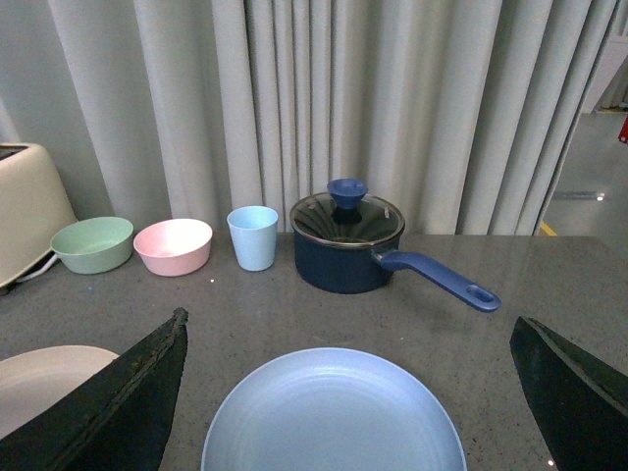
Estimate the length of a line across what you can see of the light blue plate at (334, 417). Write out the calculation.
Actual size ≈ 20.7 cm
Edge pixels: (219, 409), (444, 409)
Size in the image = 444 − 219 = 225 px
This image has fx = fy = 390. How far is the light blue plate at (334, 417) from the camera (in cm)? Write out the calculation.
Distance = focal length × actual size ÷ size in the image = 390 × 20.7 ÷ 225 = 35.9 cm
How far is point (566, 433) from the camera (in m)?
0.08
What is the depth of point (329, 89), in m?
0.57
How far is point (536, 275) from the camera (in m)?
0.61
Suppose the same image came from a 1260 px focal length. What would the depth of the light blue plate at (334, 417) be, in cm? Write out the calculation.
Distance = focal length × actual size ÷ size in the image = 1260 × 20.7 ÷ 225 = 115.9 cm
